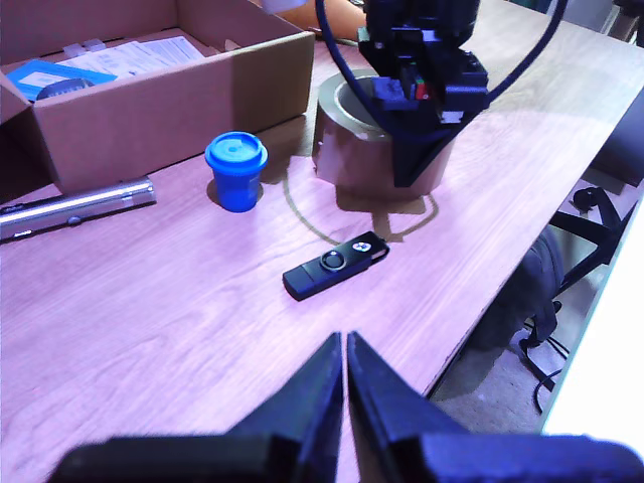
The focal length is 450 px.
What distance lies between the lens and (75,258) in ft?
0.85

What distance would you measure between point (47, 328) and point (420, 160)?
0.23 m

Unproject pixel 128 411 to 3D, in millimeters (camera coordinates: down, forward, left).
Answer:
(71, 203, 91)

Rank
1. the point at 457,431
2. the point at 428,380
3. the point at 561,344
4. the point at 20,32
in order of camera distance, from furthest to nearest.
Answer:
the point at 561,344 → the point at 20,32 → the point at 428,380 → the point at 457,431

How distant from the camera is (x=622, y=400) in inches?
9.44

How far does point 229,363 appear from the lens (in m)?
0.23

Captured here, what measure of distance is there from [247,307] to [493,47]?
1.560ft

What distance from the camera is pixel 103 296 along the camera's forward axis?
9.57 inches

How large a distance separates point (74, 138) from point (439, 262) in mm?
228

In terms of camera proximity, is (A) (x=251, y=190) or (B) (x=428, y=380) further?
(A) (x=251, y=190)

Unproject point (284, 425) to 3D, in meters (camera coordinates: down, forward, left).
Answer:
(0.032, 0.082, 0.009)

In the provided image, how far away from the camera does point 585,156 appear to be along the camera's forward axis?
40.4 cm

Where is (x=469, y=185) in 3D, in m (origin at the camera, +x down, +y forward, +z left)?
(-0.050, 0.352, -0.105)

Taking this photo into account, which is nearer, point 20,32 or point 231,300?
point 231,300

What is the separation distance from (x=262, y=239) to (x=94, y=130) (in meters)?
0.11

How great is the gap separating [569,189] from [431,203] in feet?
0.40

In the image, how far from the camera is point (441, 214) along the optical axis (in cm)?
32.5

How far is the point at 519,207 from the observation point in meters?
0.34

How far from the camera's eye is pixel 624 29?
0.86 meters

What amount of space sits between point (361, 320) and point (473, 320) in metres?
0.07

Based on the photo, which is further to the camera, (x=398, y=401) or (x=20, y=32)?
(x=20, y=32)

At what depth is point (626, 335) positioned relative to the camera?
0.889ft

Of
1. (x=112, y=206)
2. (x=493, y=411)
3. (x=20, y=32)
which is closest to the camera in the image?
(x=112, y=206)
